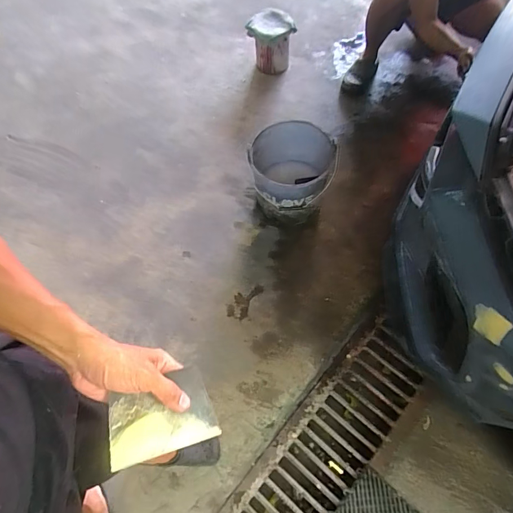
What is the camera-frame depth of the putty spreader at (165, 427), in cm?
43.0
